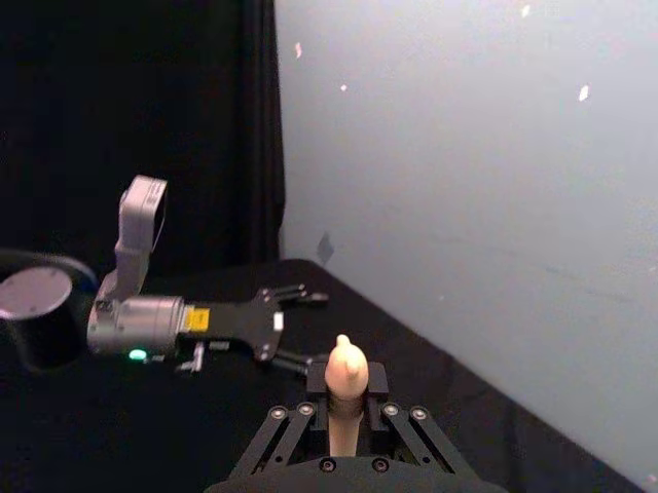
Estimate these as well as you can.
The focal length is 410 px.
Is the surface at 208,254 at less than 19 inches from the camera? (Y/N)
N

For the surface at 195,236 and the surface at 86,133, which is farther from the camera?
The surface at 195,236

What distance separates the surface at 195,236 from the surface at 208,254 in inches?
About 2.2 inches

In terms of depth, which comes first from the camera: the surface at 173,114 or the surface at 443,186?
The surface at 443,186

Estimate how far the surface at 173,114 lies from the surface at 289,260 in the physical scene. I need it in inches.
About 16.1 inches

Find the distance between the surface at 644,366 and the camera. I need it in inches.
About 14.8 inches

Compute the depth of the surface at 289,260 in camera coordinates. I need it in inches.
About 36.3 inches

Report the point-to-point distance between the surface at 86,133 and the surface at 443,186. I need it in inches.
About 28.1 inches

